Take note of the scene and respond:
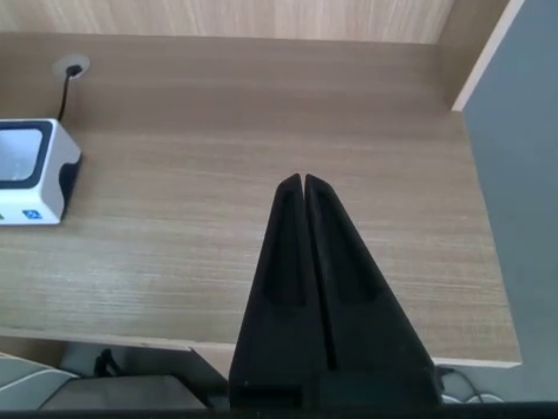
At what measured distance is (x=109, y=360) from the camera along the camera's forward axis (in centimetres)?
105.0

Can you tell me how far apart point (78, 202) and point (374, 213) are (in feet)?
1.20

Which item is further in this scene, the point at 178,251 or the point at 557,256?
the point at 557,256

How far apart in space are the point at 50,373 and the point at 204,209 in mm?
905

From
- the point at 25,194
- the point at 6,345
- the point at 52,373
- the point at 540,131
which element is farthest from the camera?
the point at 540,131

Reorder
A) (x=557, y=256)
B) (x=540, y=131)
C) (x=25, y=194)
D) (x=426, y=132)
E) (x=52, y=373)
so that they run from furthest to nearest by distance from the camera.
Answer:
(x=540, y=131), (x=557, y=256), (x=52, y=373), (x=426, y=132), (x=25, y=194)

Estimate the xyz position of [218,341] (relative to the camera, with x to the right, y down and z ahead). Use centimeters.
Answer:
(-6.2, 13.5, 39.1)

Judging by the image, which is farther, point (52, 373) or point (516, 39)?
point (516, 39)

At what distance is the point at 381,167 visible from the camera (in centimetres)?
50.4

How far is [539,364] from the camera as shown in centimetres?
108.6

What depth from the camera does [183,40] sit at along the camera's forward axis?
2.057ft

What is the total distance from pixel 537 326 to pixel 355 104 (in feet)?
3.27

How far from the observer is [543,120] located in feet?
5.02

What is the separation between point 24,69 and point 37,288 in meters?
0.39

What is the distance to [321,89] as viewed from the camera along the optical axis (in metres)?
0.57

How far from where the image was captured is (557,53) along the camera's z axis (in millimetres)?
1721

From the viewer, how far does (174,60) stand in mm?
604

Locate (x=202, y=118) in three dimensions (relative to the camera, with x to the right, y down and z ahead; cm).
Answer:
(-10.9, -12.9, 54.3)

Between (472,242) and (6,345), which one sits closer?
(472,242)

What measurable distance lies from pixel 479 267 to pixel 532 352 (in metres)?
0.89

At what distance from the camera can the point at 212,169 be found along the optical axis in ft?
1.64

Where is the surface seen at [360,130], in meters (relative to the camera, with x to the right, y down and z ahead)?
(0.111, -0.109, 0.534)

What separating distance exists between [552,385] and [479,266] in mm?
911
